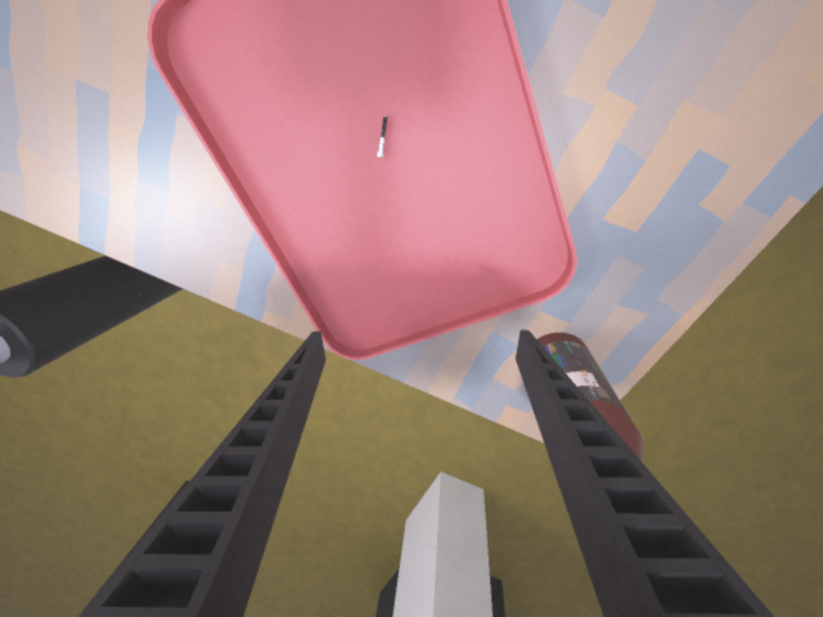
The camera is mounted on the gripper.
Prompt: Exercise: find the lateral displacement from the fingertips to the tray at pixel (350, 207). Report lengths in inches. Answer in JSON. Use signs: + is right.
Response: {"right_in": -2}

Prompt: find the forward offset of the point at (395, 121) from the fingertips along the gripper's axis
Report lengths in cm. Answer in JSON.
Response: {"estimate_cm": 14}

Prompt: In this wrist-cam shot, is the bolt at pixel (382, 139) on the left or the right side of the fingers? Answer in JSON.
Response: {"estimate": "left"}

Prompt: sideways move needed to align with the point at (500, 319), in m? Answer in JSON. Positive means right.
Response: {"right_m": 0.07}

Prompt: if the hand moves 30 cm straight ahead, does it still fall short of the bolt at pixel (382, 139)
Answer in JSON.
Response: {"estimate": false}

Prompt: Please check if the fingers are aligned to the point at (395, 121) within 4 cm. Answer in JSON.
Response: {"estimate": false}

